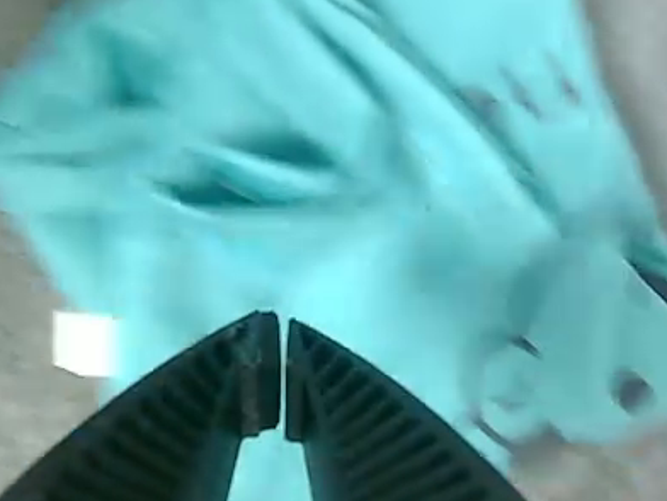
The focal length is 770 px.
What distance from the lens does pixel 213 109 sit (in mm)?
179

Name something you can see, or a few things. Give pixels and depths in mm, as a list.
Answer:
- teal shirt (334, 143): 182 mm

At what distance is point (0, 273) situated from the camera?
7.63 inches

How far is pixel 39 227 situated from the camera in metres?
0.189

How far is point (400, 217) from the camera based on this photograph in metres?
0.189

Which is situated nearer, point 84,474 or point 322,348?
point 84,474

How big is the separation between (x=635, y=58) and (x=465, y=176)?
1.88 inches

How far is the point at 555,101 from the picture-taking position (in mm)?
181

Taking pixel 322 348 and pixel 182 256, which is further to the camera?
pixel 182 256

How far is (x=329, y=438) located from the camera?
4.07 inches

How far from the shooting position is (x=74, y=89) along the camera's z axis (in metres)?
0.176

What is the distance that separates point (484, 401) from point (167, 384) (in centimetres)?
11.8

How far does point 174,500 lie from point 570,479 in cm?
16.7

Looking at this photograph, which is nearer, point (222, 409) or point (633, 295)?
point (222, 409)

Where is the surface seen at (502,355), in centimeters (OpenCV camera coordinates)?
(4.4, 2.7, 20.3)

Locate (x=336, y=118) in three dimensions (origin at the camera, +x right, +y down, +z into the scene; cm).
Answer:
(0.1, -3.1, 18.0)

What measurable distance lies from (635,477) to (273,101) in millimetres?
153

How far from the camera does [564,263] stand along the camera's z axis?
194 mm
